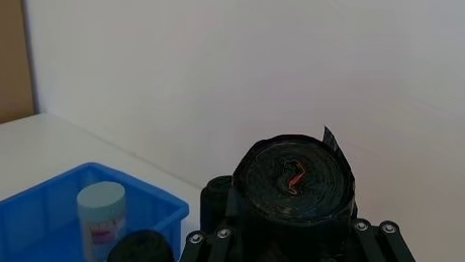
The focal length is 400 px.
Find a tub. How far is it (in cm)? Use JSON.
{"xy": [101, 221], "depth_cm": 42.5}
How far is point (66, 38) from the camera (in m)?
0.721
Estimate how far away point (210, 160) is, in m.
0.584
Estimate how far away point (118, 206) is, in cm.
43.2
